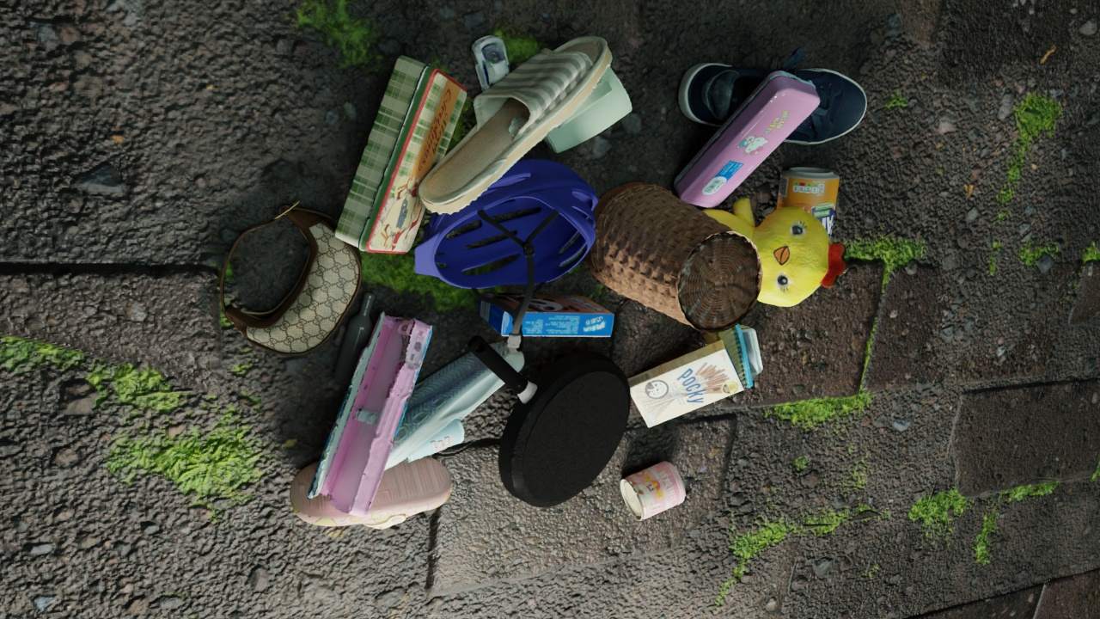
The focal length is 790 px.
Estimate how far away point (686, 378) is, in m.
1.11
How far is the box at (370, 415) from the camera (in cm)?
90.1
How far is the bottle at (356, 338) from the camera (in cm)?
93.9
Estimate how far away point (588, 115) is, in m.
0.88
